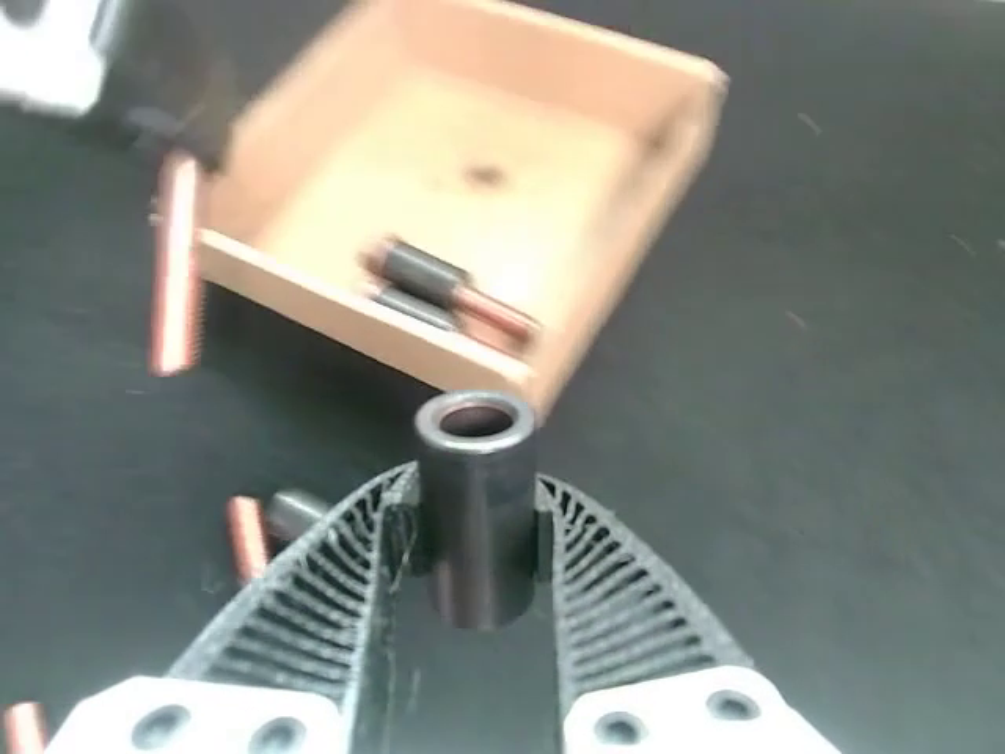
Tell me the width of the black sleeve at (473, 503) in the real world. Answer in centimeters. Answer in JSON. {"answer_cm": 2.0}
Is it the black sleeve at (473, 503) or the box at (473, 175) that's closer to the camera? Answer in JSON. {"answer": "black sleeve"}
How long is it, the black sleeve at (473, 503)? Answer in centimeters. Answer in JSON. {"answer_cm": 4.3}
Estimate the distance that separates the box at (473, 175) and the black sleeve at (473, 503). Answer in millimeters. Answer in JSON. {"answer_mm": 222}
